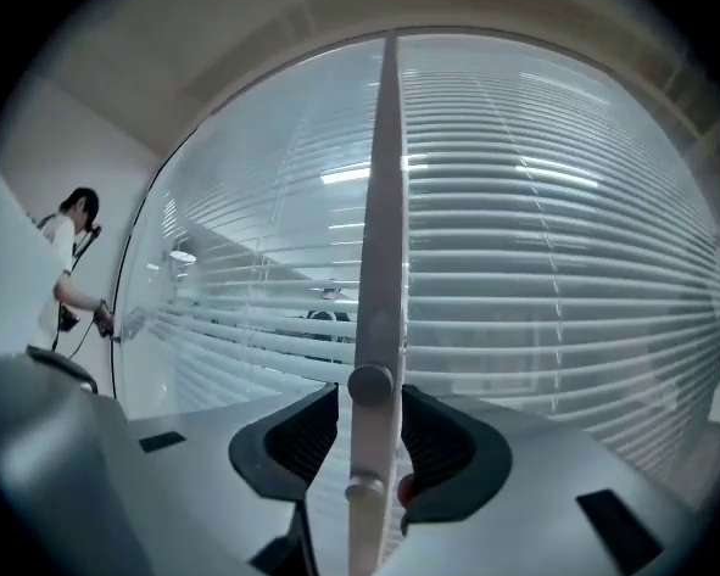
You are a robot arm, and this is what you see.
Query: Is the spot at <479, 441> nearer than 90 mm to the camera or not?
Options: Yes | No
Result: Yes
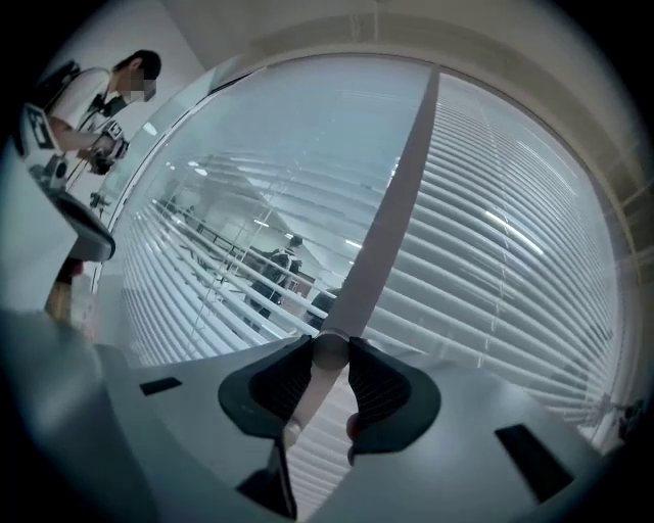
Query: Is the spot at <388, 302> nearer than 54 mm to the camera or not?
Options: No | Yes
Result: No
